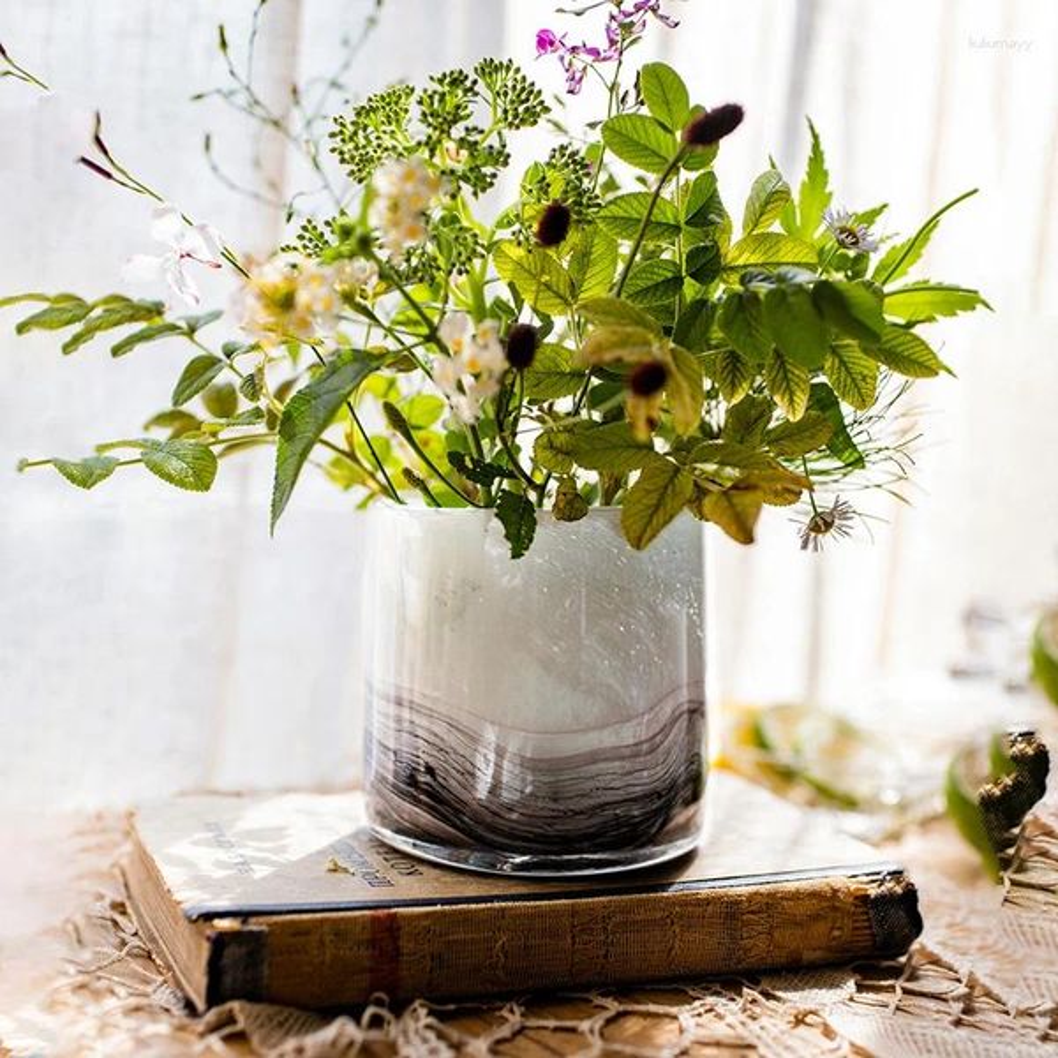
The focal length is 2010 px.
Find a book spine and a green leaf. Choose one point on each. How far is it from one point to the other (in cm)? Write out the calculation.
Book spine: at (565, 942), depth ≈ 67.8 cm
Green leaf: at (312, 420), depth ≈ 62.8 cm
Gap across the image ≈ 19.1 cm
Depth gap = 67.8 − 62.8 = 5.0 cm
Distance = √(gap across the image² + depth gap²) = √(19.1² + 5.0²) = 19.7 cm
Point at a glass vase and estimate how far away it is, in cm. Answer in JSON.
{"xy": [533, 690], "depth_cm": 68.1}
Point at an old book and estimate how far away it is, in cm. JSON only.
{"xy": [492, 928], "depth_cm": 67.0}
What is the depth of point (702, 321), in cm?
67.1
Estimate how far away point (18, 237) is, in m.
0.90
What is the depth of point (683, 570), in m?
0.71
